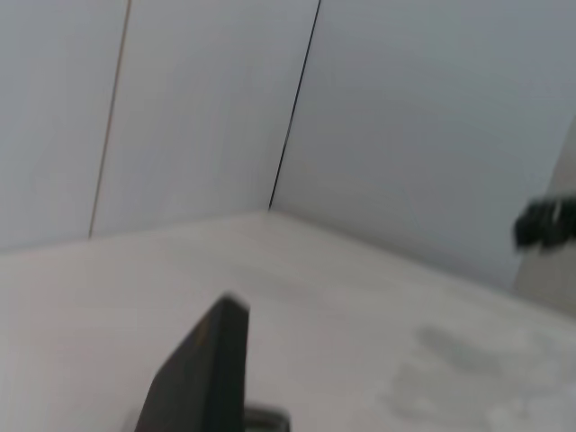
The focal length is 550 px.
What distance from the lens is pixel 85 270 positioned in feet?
1.57

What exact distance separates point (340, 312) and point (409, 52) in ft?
1.51

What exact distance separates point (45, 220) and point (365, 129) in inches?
20.46

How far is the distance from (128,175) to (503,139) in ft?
1.74

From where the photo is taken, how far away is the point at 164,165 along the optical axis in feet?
2.04

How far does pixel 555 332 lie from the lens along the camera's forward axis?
25.78 inches

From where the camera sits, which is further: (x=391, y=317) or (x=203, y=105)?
(x=203, y=105)

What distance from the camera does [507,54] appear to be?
0.78 metres

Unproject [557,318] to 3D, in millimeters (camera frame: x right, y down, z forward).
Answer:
(355, 128, 713)

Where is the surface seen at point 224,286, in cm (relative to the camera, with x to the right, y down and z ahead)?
(-5.5, 6.5, 52.4)

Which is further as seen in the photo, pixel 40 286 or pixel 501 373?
pixel 501 373

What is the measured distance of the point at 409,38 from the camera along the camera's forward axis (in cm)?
81.7

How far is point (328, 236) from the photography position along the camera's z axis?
32.42 inches

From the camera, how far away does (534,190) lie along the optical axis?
789mm

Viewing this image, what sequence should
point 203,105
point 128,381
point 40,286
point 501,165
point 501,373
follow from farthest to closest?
point 501,165, point 203,105, point 501,373, point 40,286, point 128,381

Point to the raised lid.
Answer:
(211, 379)

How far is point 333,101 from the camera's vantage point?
0.87 m

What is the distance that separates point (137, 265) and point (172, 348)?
5.99 inches
